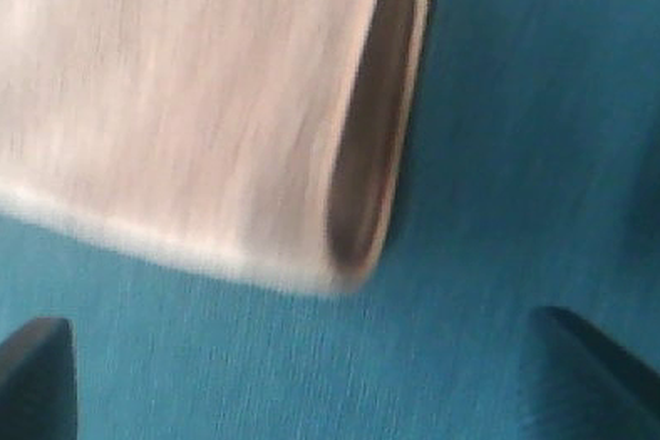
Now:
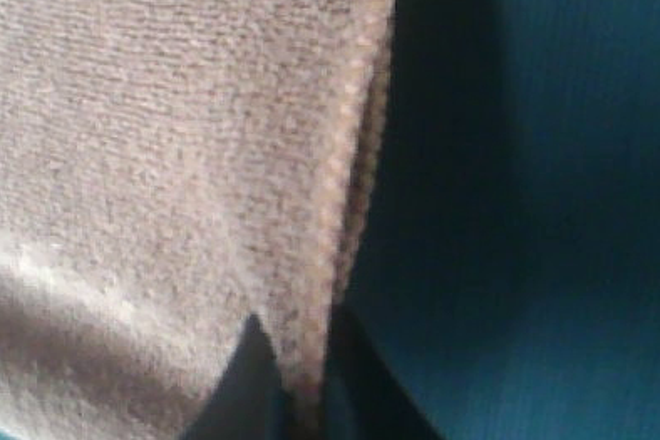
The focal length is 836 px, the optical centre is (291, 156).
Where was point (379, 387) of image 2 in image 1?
on the gripper
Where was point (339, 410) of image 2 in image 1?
on the gripper
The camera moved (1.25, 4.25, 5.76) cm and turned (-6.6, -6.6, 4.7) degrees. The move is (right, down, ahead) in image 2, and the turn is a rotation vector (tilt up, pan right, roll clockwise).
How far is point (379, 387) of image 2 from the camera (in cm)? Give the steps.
Same point in image 1: it moves with the camera, so can't triangulate
Depth by eye ≈ 9.3 cm
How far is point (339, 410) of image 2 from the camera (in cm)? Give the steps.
Same point in image 1: it moves with the camera, so can't triangulate
Depth by eye ≈ 8.9 cm
